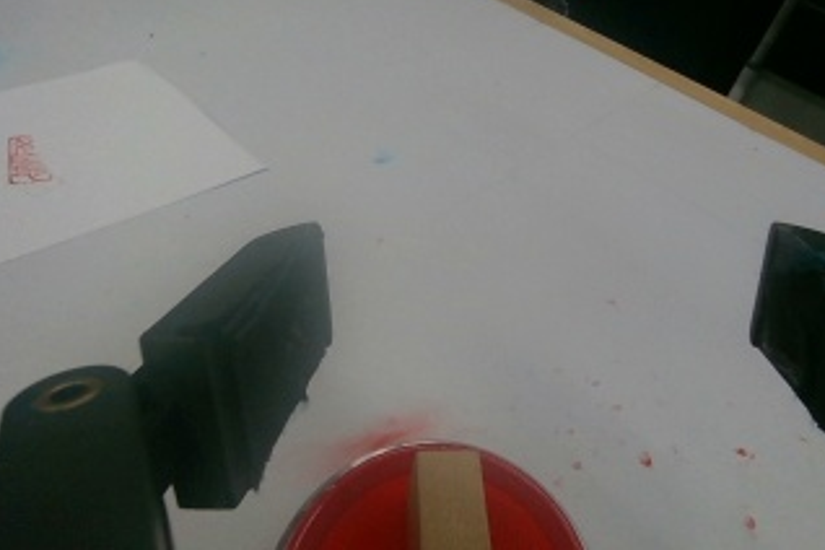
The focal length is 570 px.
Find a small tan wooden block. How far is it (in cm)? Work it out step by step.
Location: (447, 483)
Opposite edges: (411, 500), (483, 500)
Size in pixels = 483 - 411 = 72 px
Physical size ≈ 1.6 cm
Distance from the camera = focal length · physical size / size in pixels = 570 · 1.6 / 72 = 12.7 cm
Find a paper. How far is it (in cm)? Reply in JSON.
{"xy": [84, 149], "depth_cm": 23.1}
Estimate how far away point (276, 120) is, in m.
0.280
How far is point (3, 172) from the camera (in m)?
0.211
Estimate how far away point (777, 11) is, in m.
1.480
